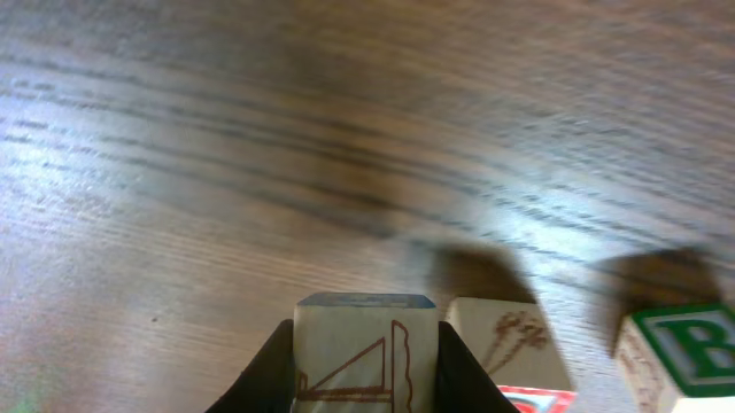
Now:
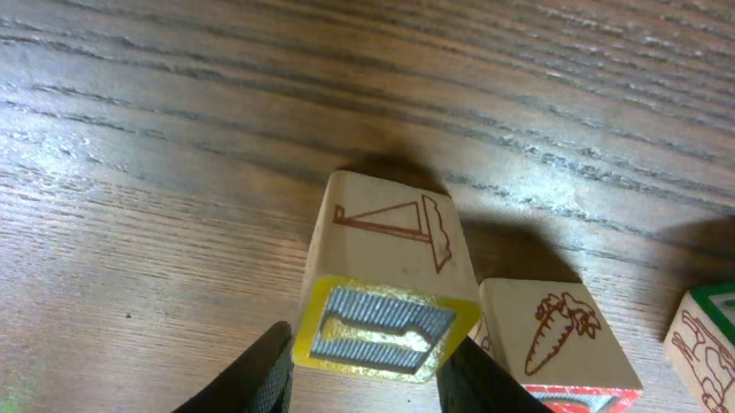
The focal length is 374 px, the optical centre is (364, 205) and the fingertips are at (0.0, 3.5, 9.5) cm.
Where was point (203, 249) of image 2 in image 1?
[224, 266]
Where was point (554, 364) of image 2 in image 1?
[506, 369]
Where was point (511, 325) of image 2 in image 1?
[473, 334]
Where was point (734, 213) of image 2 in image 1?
[657, 249]
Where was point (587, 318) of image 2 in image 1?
[538, 333]
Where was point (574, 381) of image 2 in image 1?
[522, 383]
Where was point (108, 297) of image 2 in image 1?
[139, 303]
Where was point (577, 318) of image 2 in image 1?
[529, 332]
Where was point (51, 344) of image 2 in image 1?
[85, 343]
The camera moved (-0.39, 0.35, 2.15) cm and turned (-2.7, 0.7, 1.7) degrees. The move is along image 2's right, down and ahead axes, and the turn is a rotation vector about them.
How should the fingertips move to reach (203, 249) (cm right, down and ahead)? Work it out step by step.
Same point in image 1: (224, 266)
Lens distortion: small
Corrected for the turn = (224, 266) rotated by (2.7, -0.7, -1.7) degrees = (221, 252)
Parallax in x = 221 − 203 = 18 px
Pixels from centre = 221 − 364 = -143 px
Depth = (focal length × move right − pixels from centre × move ahead) ÷ parallax = (374 × (-0.39) − (-143) × 2.15) ÷ 18 = (-145.86 − (-307.45)) ÷ 18 = 161.59 ÷ 18 = 9.0 cm
Right of the camera = (x − centre x) × depth ÷ focal length = (203 − 364) × 9.0 ÷ 374 = -3.9 cm
Down from the camera = (y − centre y) × depth ÷ focal length = (249 − 205) × 9.0 ÷ 374 = 1.1 cm
Offset = (right, down, depth) − fingertips = (-3.9, 1.1, 9.0) − (0.0, 3.5, 9.5) = (-3.9, -2.4, -0.5) cm
Between the fingers? no
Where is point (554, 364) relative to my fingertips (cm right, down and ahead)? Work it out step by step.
Same point in image 1: (506, 369)
Lens distortion: small
Corrected for the turn = (506, 369) rotated by (2.7, -0.7, -1.7) degrees = (503, 344)
Parallax in x = 503 − 554 = -51 px
Pixels from centre = 503 − 364 = 139 px
Depth = (focal length × move right − pixels from centre × move ahead) ÷ parallax = (374 × (-0.39) − 139 × 2.15) ÷ (-51) = (-145.86 − 298.85) ÷ (-51) = -444.71 ÷ (-51) = 8.7 cm
Right of the camera = (x − centre x) × depth ÷ focal length = (554 − 364) × 8.7 ÷ 374 = 4.4 cm
Down from the camera = (y − centre y) × depth ÷ focal length = (364 − 205) × 8.7 ÷ 374 = 3.7 cm
Offset = (right, down, depth) − fingertips = (4.4, 3.7, 8.7) − (0.0, 3.5, 9.5) = (4.4, 0.2, -0.8) cm
Between the fingers? maybe
